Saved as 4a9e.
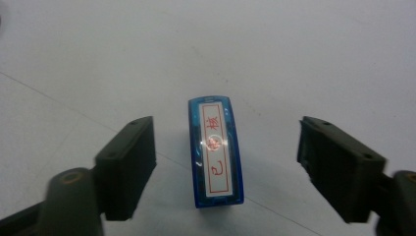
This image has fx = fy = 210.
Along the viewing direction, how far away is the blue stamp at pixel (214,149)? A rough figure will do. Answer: 8 centimetres
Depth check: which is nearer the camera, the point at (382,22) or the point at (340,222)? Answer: The point at (340,222)
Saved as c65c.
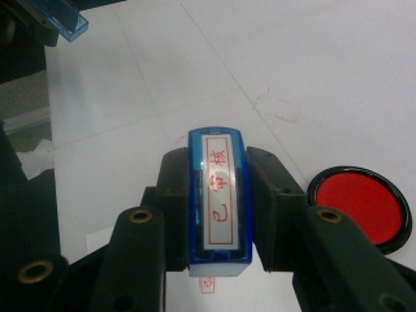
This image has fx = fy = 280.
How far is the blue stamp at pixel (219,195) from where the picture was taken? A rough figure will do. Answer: 9 centimetres
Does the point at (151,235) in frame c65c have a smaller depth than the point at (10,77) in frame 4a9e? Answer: Yes
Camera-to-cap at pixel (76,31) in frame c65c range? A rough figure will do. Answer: 22 centimetres
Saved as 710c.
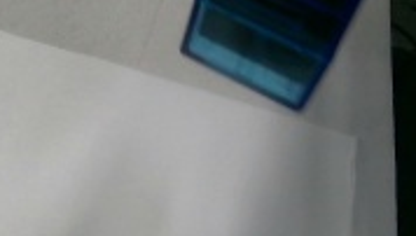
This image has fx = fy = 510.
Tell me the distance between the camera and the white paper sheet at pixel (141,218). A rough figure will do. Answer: 17 centimetres
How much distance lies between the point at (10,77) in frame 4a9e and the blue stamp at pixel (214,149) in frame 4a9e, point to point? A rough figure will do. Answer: 18 centimetres
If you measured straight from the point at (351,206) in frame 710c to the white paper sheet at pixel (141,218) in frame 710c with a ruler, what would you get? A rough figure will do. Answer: 8 centimetres
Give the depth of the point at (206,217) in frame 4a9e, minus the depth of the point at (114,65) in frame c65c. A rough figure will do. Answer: -20 centimetres
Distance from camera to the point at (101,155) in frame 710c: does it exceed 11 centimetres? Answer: Yes
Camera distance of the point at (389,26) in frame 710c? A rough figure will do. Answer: 25 centimetres
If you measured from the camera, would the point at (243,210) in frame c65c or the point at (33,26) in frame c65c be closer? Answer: The point at (243,210) in frame c65c
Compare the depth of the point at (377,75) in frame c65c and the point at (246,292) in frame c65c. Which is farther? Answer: The point at (377,75) in frame c65c
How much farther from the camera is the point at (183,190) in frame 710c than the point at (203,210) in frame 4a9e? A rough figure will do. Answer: 5 centimetres
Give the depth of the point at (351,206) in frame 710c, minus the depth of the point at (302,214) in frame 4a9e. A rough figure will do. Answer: 6 centimetres
